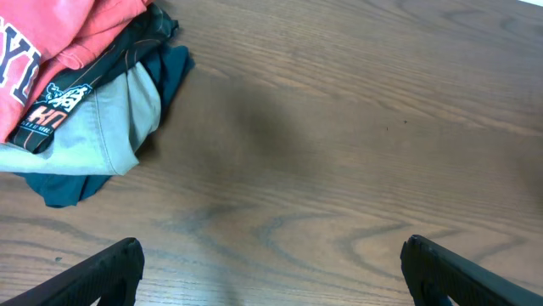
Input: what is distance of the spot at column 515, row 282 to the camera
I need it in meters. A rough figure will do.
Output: 0.39 m
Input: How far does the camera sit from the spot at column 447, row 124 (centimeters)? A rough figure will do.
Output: 46 cm
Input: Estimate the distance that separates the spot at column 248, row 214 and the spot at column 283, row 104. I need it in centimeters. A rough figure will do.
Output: 17 cm
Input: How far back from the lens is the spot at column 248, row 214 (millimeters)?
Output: 354 mm
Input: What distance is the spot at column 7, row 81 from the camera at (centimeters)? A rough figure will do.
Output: 24 cm
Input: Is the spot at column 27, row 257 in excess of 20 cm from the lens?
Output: yes
